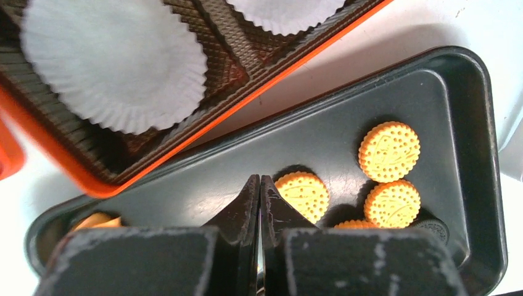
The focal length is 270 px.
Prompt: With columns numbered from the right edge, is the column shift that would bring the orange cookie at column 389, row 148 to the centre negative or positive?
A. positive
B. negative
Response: A. positive

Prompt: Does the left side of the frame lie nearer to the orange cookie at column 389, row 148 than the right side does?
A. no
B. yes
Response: A. no

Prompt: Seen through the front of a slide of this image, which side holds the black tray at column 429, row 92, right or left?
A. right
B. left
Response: A. right

